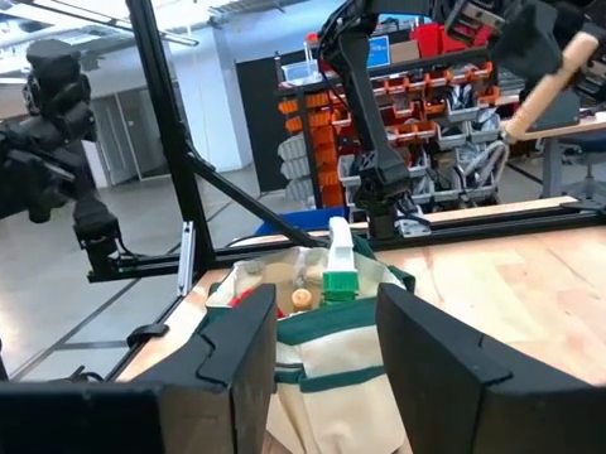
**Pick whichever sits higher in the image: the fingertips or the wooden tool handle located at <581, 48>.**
The wooden tool handle located at <581, 48>.

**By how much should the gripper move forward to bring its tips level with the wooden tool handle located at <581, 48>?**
Around 28.7 centimeters.

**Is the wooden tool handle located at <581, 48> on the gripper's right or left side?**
Right.

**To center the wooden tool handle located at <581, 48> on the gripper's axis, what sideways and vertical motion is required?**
Right: 24.7 centimeters and up: 8.1 centimeters.

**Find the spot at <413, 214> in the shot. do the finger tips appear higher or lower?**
Lower.

